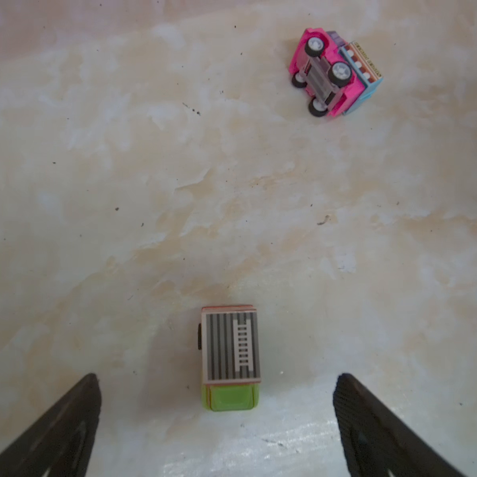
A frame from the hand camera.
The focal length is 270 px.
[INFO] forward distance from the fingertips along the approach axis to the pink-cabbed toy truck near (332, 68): 11.6 centimeters
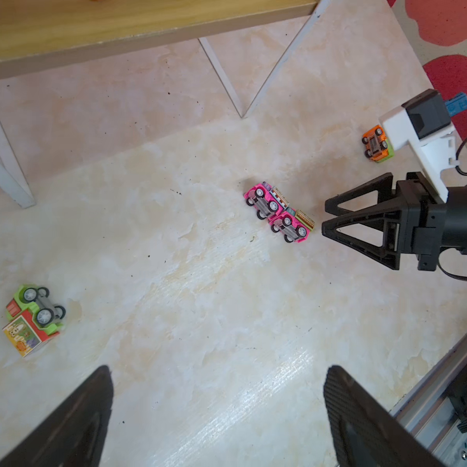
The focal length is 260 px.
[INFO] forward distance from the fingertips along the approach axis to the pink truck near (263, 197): 24.2 centimeters
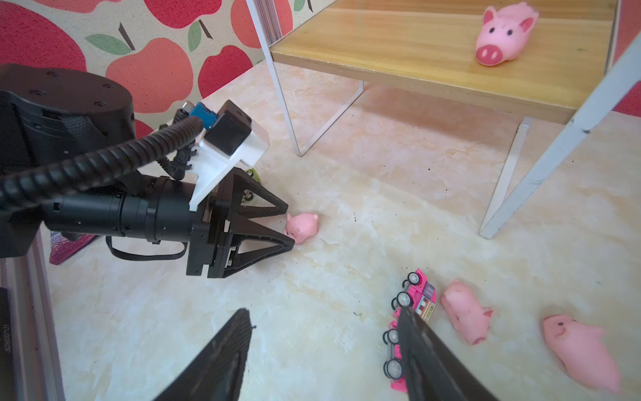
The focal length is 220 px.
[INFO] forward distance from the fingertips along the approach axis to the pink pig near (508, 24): 12.7 centimeters
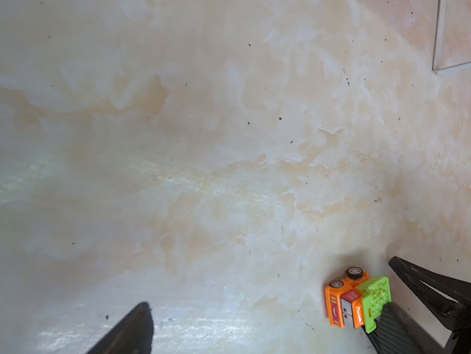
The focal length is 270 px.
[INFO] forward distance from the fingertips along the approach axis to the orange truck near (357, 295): 7.7 centimeters
